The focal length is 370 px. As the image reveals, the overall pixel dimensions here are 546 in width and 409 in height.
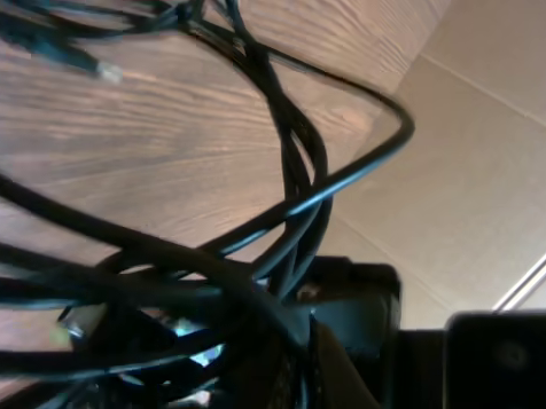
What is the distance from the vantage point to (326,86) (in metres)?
0.503

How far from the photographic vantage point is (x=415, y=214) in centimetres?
76.6

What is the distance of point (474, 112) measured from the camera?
2.218ft

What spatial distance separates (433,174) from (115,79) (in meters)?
0.641

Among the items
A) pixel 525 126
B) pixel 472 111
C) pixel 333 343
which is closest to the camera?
pixel 333 343

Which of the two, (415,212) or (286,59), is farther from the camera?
(415,212)

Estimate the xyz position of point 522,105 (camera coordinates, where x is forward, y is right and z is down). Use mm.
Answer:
(631, 451, -179)

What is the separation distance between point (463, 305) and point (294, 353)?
2.608 ft

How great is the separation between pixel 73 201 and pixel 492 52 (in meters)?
0.708

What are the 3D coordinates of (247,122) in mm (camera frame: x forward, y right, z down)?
(415, -27, -91)

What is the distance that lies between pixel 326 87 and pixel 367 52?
94 millimetres

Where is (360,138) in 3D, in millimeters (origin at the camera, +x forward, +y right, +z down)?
(765, 184, -139)

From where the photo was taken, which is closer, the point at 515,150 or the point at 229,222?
the point at 229,222

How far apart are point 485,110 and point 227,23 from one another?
567 millimetres

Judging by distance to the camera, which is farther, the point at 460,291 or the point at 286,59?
the point at 460,291

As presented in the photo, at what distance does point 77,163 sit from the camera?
0.283 meters

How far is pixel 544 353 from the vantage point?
0.346 feet

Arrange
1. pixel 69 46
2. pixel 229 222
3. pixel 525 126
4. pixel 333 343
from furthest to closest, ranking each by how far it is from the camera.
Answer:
pixel 525 126, pixel 229 222, pixel 69 46, pixel 333 343

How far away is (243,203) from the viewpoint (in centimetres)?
54.3

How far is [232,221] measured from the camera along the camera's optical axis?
1.810 ft

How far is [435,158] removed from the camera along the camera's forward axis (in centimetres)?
72.7

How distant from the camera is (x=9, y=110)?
0.740 feet

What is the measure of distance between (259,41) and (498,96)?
527 millimetres
